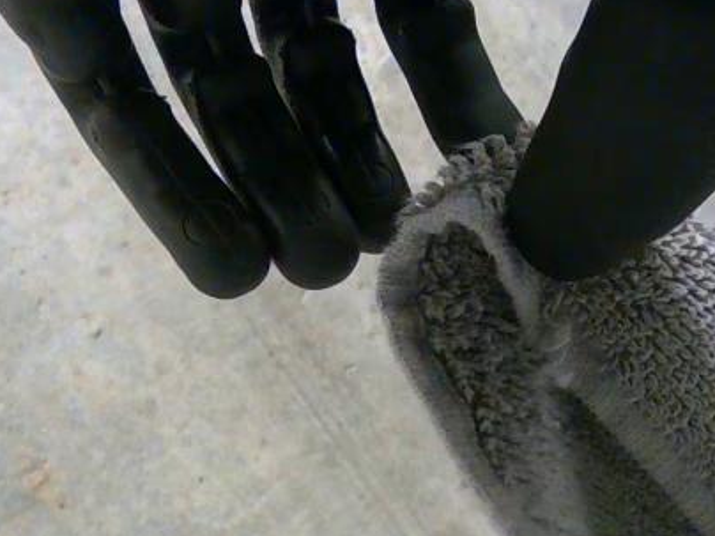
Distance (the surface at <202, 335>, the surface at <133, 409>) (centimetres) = 10
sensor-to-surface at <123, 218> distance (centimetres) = 70
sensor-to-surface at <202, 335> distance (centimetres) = 70
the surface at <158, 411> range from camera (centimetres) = 67
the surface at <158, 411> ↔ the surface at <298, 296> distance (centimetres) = 18
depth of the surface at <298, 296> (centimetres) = 73
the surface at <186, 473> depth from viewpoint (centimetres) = 67
